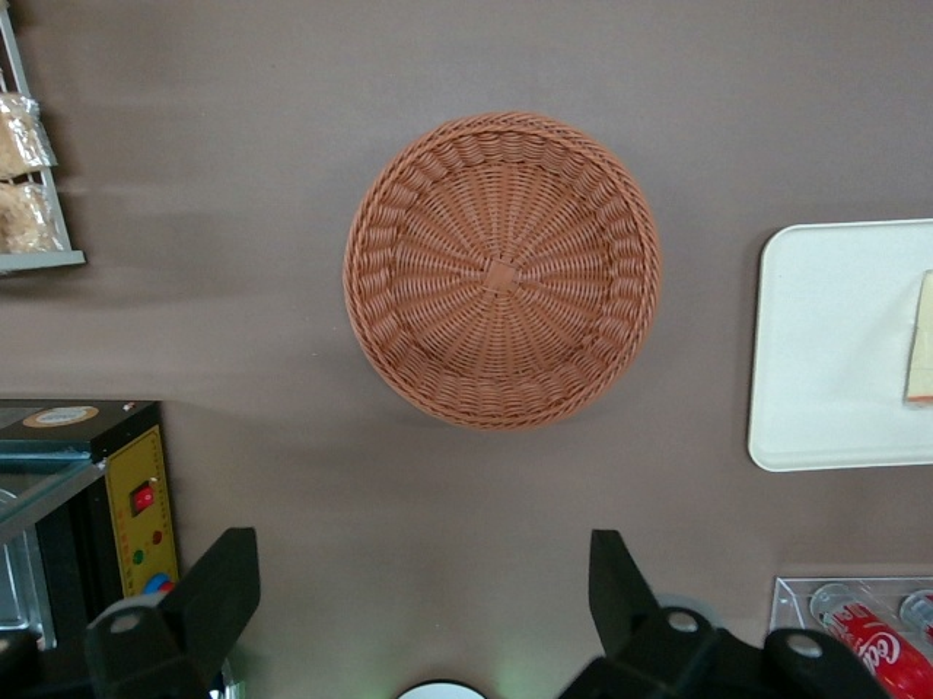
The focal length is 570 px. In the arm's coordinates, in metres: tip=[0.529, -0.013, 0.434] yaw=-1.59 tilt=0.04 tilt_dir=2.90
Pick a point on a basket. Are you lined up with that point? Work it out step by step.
Basket: pixel (503, 268)
Going straight down, the gripper lands at: (459, 324)
Error right in the image ≈ 0.044 m
Error up in the image ≈ 0.057 m
Image right, in the arm's axes = (cos(yaw), sin(yaw)) = (cos(-1.59), sin(-1.59)) = (-0.019, -1.000)
Image up, in the arm's axes = (-sin(yaw), cos(yaw)) = (1.000, -0.019)
Move = error right × image right + error up × image up = 0.044 × (-0.019, -1.000) + 0.057 × (1.000, -0.019) = (0.056, -0.045) m
New position = tip + move = (0.529, -0.013) + (0.056, -0.045) = (0.585, -0.058) m
Distance to move = √(0.056² + (-0.045)²) = 0.072 m
Lined up (within 0.02 m)? 0.072 ≥ 0.02, so no
